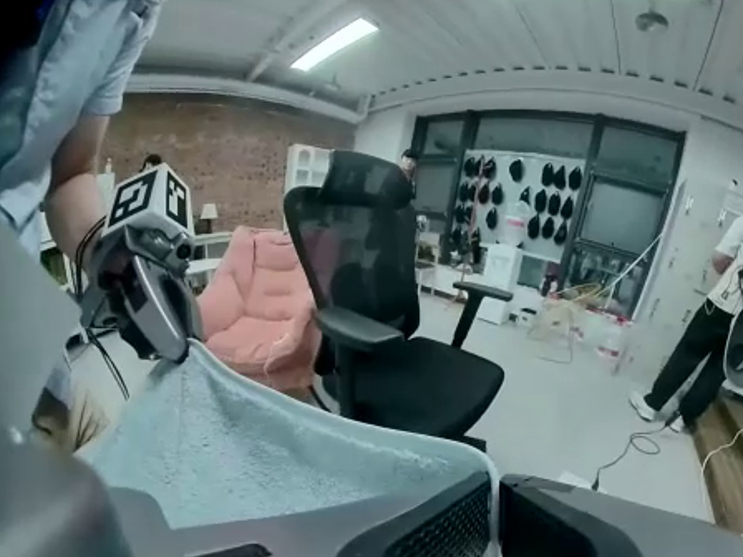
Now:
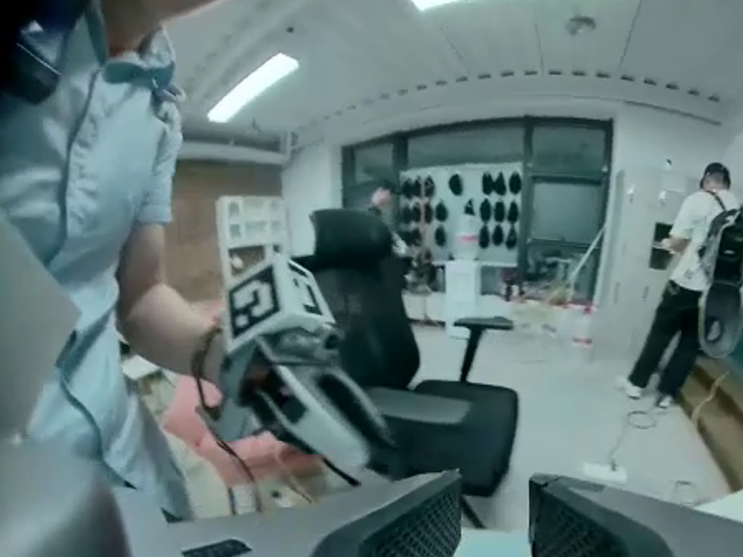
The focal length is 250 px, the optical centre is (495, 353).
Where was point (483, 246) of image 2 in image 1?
[531, 236]
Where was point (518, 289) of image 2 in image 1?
[556, 286]
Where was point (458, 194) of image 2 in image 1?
[517, 181]
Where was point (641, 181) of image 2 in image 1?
[701, 197]
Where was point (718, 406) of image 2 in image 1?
[736, 458]
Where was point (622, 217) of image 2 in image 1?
[674, 230]
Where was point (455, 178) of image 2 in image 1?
[517, 164]
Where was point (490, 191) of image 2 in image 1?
[548, 183]
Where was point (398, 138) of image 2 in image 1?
[470, 117]
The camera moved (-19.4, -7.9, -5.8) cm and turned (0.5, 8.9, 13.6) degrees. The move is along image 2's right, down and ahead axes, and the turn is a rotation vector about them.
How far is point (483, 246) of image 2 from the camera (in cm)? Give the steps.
Same point in image 1: (531, 236)
Lens distortion: too large to triangulate
Estimated depth ≈ 295.9 cm
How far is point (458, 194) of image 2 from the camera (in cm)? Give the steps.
Same point in image 1: (517, 181)
Lens distortion: too large to triangulate
Estimated depth ≈ 278.6 cm
